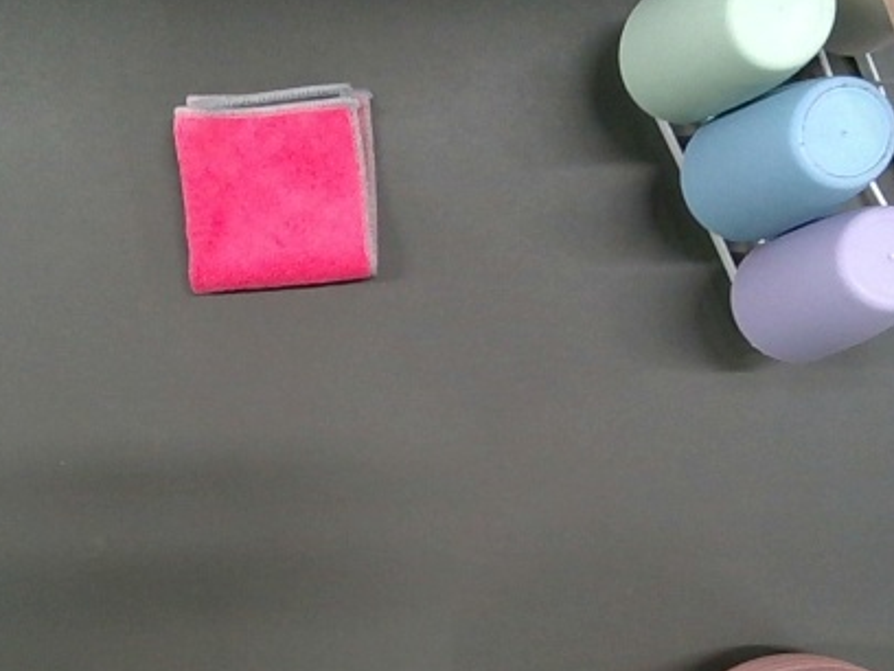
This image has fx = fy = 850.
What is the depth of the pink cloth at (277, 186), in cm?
52.6
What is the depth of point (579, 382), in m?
0.575
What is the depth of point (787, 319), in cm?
45.9
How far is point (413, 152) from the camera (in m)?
0.544
